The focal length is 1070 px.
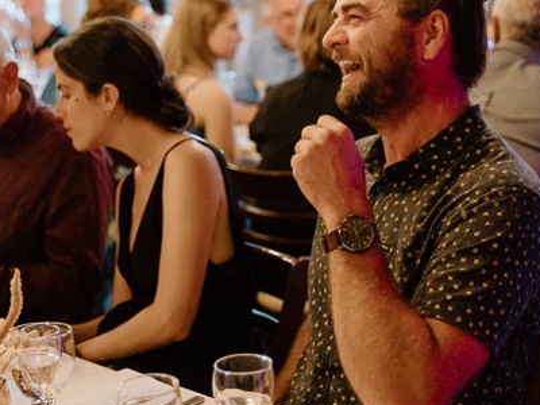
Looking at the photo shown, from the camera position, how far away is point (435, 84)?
1.92 meters

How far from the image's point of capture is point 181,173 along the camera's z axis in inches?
102

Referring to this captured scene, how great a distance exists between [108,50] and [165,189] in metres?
0.39

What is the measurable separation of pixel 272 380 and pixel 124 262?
1257 mm

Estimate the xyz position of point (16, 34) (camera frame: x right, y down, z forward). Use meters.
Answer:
(-1.46, -0.97, 6.18)

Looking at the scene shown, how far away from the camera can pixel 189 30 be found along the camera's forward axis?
16.0 ft

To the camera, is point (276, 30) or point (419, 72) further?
point (276, 30)

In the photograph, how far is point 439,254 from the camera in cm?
175

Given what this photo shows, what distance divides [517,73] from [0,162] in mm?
1610

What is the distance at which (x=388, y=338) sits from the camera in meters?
1.65

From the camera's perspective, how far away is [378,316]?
166 centimetres

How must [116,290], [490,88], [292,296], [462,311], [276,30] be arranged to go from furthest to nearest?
1. [276,30]
2. [490,88]
3. [116,290]
4. [292,296]
5. [462,311]

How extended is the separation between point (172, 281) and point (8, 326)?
79cm

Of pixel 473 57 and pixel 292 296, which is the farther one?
pixel 292 296

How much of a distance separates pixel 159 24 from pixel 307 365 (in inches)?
181

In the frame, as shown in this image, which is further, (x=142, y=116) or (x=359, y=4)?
(x=142, y=116)

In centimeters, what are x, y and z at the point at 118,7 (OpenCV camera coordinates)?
(-73, -94, 515)

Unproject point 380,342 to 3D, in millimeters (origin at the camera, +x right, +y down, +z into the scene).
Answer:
(170, 215, 1651)

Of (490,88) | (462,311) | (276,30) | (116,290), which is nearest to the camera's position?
(462,311)

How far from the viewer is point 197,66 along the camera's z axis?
4.81 metres

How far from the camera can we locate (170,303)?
2545 mm

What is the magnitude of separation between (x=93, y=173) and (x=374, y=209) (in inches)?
46.1

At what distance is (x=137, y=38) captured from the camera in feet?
8.93
